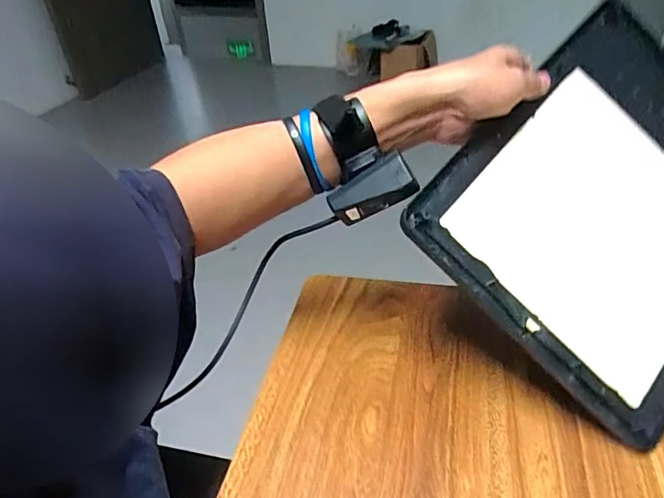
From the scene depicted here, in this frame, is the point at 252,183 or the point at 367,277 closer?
the point at 252,183

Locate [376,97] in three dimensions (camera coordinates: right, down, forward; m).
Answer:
(0.036, -0.117, 0.419)

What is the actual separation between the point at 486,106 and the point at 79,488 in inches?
15.30

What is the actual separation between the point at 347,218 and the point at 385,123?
0.081m

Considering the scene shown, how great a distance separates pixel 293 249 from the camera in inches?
18.90

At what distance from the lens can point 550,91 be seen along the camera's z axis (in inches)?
18.69

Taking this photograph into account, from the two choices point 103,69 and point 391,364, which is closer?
point 103,69

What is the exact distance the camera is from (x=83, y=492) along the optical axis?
27.8 cm

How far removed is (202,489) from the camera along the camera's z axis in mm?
496

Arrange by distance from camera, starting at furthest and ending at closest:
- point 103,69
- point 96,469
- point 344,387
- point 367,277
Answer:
1. point 367,277
2. point 344,387
3. point 103,69
4. point 96,469

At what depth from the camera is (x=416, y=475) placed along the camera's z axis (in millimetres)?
392

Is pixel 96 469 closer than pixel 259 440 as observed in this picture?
Yes

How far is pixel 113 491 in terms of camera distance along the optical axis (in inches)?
11.69

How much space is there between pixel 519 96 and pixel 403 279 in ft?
0.801

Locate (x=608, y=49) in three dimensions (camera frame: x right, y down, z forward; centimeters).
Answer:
(26.8, -19.0, 50.6)

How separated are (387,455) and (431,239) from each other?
181mm

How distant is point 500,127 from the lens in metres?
0.442

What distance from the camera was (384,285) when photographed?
599 millimetres

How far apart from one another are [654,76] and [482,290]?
0.309 m

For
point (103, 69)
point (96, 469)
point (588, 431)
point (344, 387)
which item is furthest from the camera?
point (344, 387)

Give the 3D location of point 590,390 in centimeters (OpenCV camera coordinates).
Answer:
(21.0, 11.5, 39.8)

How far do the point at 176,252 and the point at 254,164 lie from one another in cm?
9.4

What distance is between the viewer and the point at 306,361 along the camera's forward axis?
1.664ft
